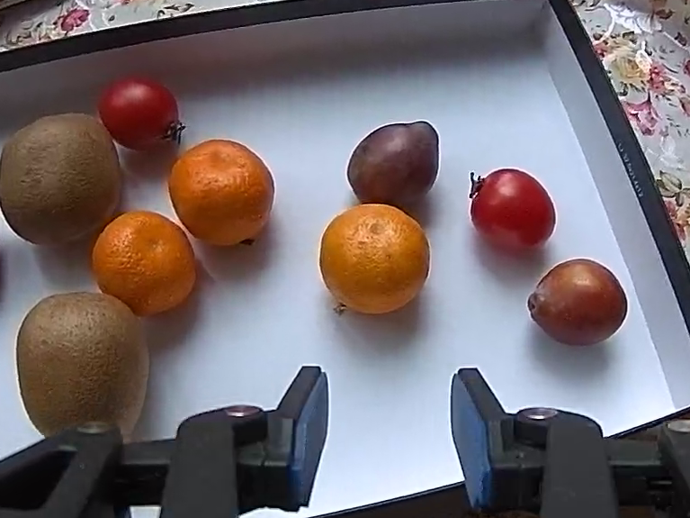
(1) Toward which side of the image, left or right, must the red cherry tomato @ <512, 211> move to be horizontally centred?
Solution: left
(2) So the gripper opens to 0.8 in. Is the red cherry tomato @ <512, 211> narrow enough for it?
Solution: No
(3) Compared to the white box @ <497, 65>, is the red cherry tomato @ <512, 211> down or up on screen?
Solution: down
